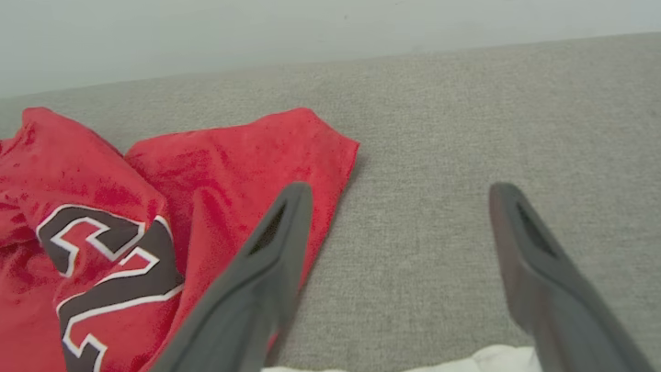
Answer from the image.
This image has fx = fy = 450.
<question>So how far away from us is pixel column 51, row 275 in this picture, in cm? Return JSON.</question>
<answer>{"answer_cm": 25.6}</answer>
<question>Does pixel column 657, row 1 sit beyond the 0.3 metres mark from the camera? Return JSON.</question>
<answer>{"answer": true}</answer>
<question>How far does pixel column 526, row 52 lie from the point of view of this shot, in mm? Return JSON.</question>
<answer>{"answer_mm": 371}</answer>
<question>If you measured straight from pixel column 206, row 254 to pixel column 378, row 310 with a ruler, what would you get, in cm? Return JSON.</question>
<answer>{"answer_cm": 8.6}</answer>
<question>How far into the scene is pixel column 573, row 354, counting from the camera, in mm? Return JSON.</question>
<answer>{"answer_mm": 64}</answer>
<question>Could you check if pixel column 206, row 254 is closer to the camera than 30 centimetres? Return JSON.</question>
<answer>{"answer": true}</answer>
